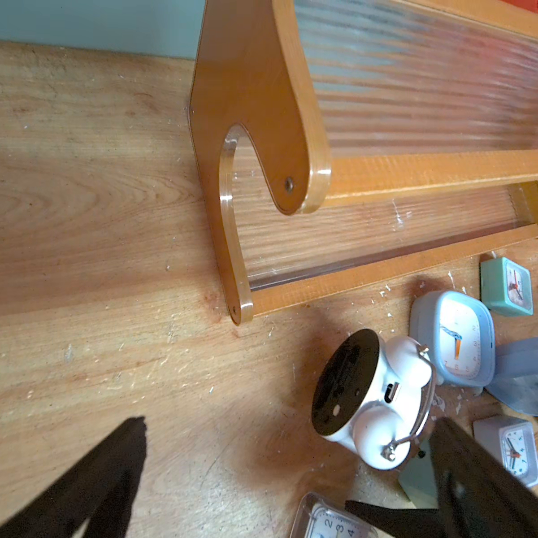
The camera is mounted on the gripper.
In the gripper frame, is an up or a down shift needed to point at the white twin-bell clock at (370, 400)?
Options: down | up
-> down
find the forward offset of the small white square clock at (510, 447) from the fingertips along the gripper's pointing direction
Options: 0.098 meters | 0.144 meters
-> 0.144 meters
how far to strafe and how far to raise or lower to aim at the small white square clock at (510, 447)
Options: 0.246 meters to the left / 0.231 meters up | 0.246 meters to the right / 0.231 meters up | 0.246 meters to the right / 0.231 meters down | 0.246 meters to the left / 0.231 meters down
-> 0.246 meters to the right / 0.231 meters down
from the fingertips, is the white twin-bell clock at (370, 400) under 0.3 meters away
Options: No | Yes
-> Yes
